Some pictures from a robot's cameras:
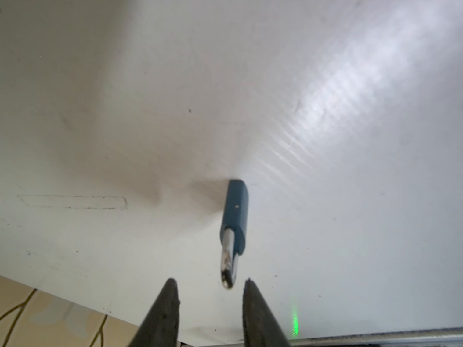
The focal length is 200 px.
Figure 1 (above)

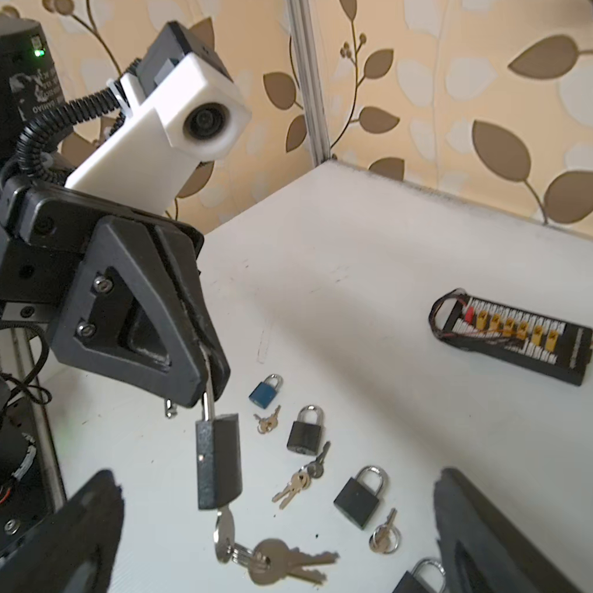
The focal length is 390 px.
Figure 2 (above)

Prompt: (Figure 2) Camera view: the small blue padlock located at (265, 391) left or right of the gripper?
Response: Left

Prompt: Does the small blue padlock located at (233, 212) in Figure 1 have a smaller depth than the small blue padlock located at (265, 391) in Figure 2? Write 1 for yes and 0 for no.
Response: 1

